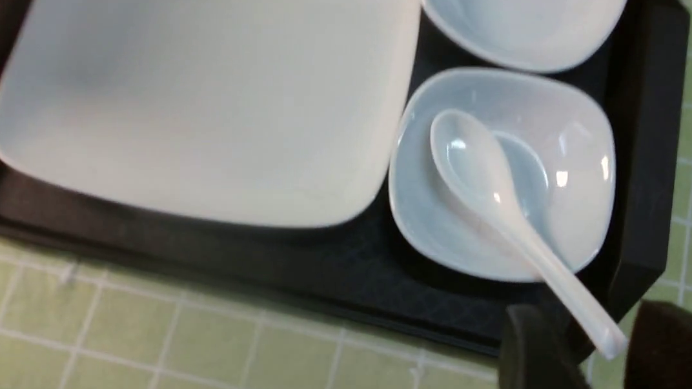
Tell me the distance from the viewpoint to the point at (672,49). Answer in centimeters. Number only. 35.5
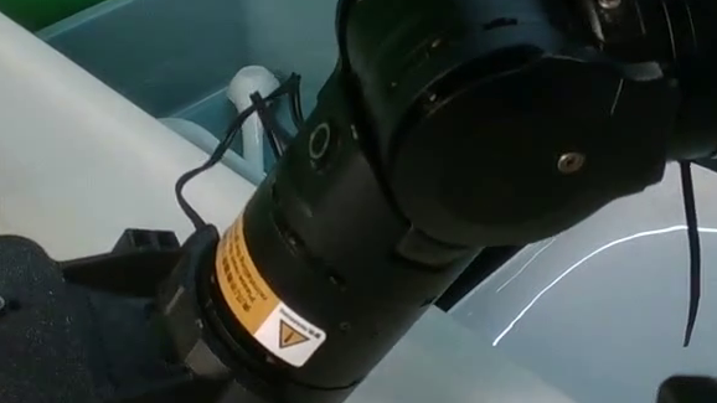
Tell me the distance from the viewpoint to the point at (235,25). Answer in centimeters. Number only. 83.3
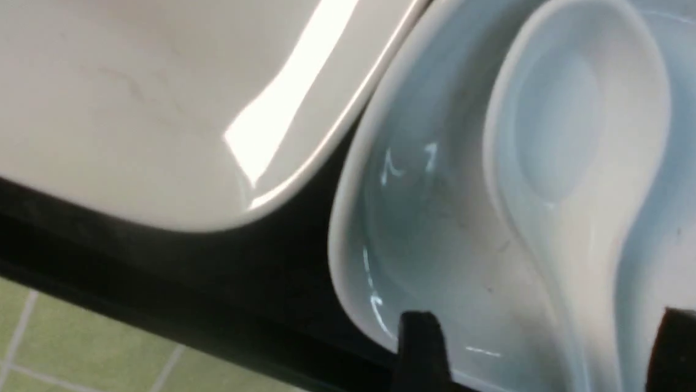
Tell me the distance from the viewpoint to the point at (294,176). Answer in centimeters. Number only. 12.8
